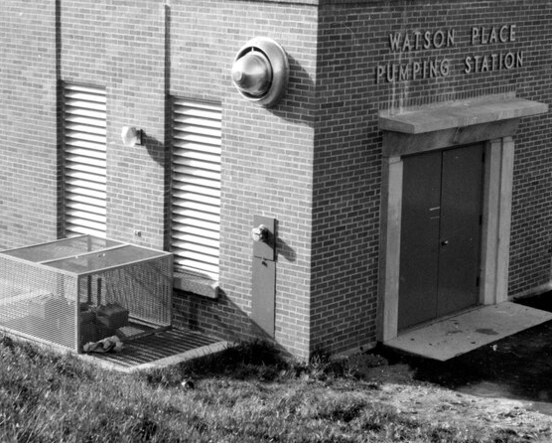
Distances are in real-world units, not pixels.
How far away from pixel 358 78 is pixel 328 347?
123 inches

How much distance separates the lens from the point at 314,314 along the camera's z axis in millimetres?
14323

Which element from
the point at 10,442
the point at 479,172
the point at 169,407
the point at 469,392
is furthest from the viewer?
the point at 479,172

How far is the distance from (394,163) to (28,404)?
22.8 ft

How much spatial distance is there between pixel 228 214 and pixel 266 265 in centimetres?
85

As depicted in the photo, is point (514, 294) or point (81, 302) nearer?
point (81, 302)

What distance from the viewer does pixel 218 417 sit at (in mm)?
11527

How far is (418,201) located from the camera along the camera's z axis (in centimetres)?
1553

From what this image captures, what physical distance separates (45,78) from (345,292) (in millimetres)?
5001

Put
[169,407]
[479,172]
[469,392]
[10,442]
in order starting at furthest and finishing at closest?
[479,172], [469,392], [169,407], [10,442]

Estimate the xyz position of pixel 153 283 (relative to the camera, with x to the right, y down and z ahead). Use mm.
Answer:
(-1481, 748, 15137)

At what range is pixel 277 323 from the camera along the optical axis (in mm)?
14572

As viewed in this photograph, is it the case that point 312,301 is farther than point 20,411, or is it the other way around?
point 312,301

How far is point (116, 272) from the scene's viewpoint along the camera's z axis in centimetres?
1469

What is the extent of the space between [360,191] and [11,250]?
4300 mm

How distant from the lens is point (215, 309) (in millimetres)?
15203

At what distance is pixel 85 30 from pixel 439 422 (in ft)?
22.5

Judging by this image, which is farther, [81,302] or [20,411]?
[81,302]

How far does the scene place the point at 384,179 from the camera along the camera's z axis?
14.8 meters

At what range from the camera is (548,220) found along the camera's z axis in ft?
58.2

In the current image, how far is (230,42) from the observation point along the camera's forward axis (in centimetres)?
1450

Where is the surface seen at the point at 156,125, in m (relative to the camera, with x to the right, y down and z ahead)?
(-1.47, -1.18, 15.35)

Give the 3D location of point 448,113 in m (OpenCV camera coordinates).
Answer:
(2.09, -1.31, 15.09)
